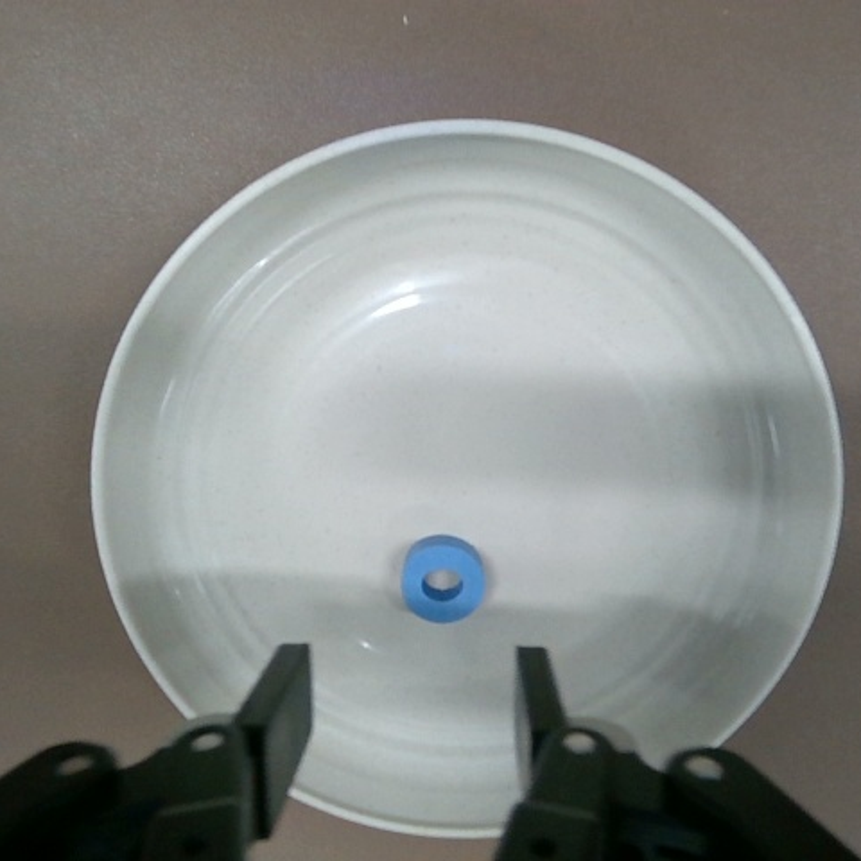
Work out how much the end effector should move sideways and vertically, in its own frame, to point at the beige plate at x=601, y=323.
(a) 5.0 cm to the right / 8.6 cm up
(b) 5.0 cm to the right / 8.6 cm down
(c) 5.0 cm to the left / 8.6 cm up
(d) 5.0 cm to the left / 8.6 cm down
a
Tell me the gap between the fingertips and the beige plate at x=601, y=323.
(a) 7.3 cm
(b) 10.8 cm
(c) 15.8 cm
b
